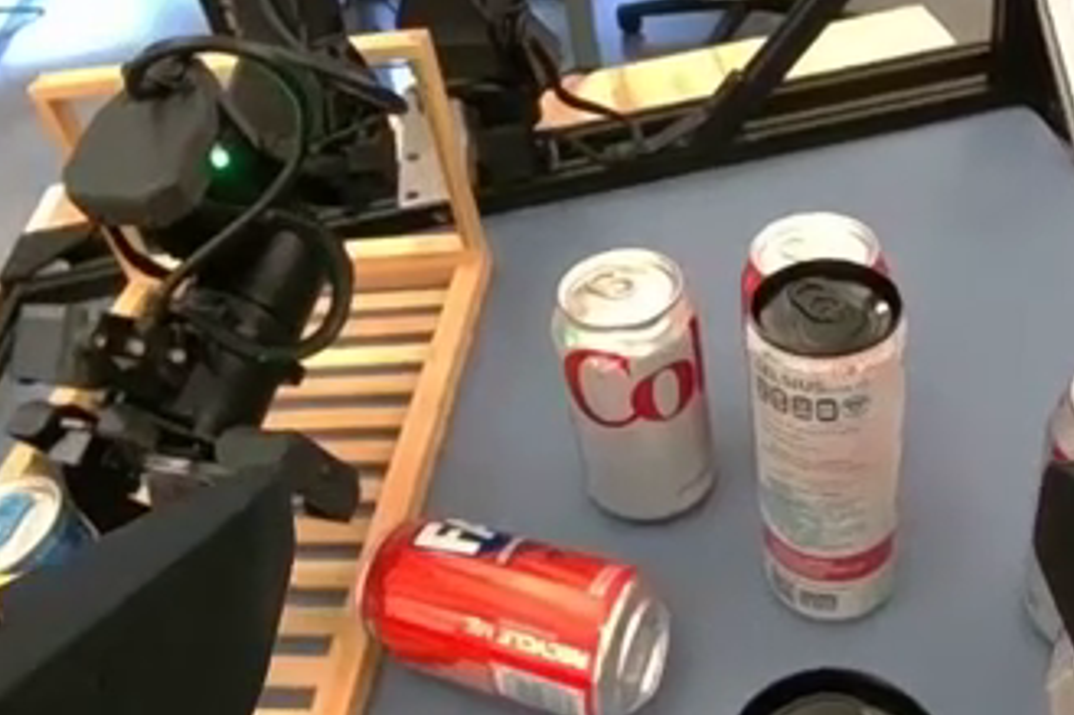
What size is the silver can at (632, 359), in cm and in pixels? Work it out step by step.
True span: about 12.8 cm
Opposite edges: (608, 252), (667, 516)
Span in pixels = sqrt((667 - 608)^2 + (516 - 252)^2) = 271 px
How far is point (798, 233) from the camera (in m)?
0.455
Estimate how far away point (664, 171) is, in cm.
74.4
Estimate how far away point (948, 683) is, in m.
0.416
